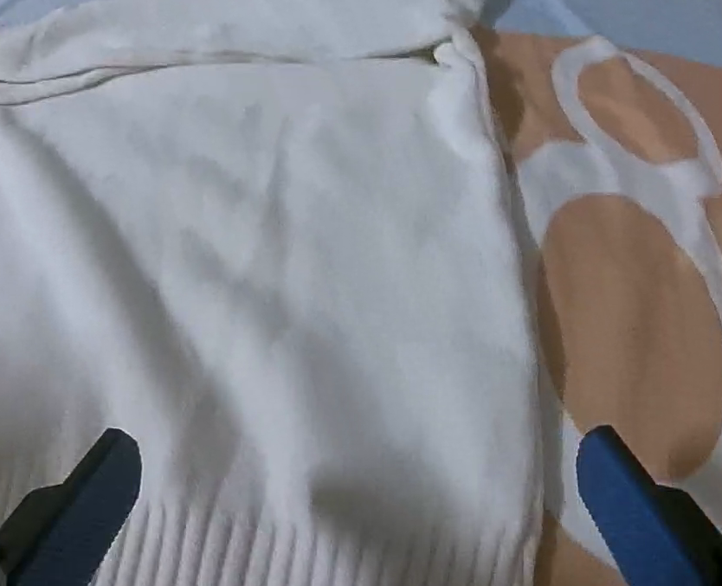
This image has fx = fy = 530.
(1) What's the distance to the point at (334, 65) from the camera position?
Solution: 28.4 centimetres.
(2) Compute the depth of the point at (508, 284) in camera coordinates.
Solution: 19.6 centimetres.
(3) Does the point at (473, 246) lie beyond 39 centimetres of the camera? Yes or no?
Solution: No.
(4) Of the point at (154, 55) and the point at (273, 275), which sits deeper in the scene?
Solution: The point at (154, 55).
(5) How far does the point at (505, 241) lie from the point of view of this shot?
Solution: 20.8 centimetres.
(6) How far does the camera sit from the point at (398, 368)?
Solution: 17.4 centimetres.
